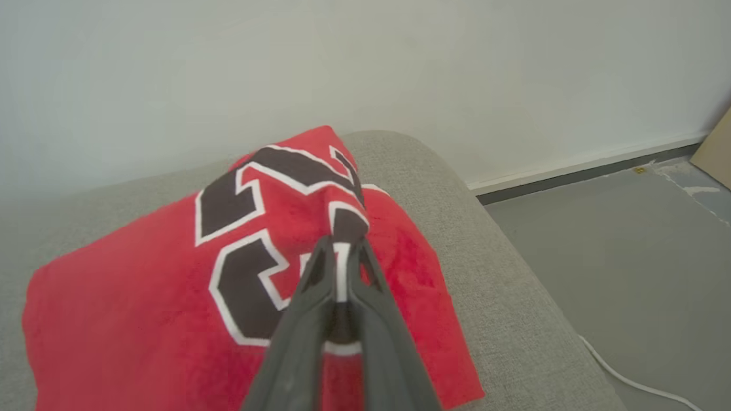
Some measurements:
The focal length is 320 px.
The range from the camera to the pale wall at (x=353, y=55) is 436 mm.
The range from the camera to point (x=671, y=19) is 512 mm.
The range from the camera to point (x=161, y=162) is 453 mm.
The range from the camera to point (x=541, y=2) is 453 mm.
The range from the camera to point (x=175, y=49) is 384 mm.
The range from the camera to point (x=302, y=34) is 408 mm.
